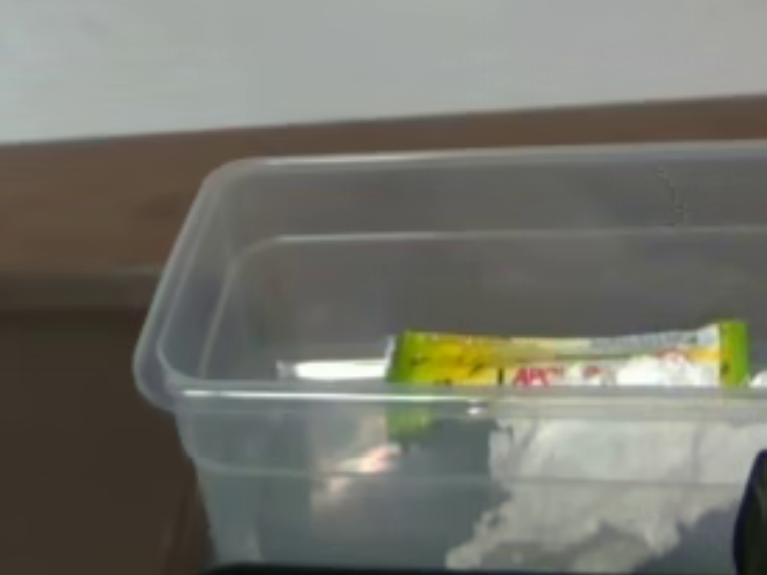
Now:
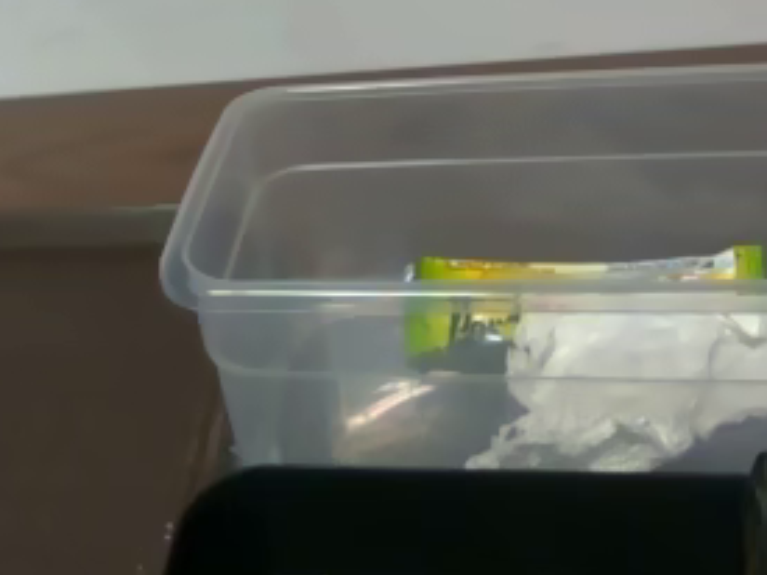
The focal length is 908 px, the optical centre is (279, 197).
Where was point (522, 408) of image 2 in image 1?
[505, 494]
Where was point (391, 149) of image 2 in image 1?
[373, 221]
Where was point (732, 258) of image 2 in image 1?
[715, 333]
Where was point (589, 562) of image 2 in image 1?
out of view
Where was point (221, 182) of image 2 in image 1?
[200, 263]
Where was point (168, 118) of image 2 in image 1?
[149, 169]
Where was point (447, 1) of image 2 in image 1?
[430, 52]
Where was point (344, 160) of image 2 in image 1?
[325, 232]
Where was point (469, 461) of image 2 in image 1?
[451, 556]
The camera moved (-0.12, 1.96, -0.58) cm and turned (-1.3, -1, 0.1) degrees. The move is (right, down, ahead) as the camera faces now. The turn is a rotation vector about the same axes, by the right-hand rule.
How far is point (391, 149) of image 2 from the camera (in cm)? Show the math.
In image 1: (373, 221)
Lens distortion: small
Corrected for the turn = (373, 221) rotated by (1.3, 1, -0.1) degrees = (389, 200)
Disparity in y = 200 - 149 = 51 px
Pixels from centre = 200 - 197 = 3 px
Depth = (focal length * move down - pixels from centre * move ahead) / disparity = (908 * 1.96 - 3 * (-0.58)) / 51 = (1779.68 - (-1.74)) / 51 = 1781.42 / 51 = 34.9 cm
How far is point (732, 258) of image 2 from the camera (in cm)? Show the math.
In image 1: (715, 333)
Lens distortion: small
Corrected for the turn = (715, 333) rotated by (1.3, 1, -0.1) degrees = (733, 312)
Disparity in y = 312 - 258 = 54 px
Pixels from centre = 312 - 197 = 115 px
Depth = (focal length * move down - pixels from centre * move ahead) / disparity = (908 * 1.96 - 115 * (-0.58)) / 54 = (1779.68 - (-66.7)) / 54 = 1846.38 / 54 = 34.2 cm
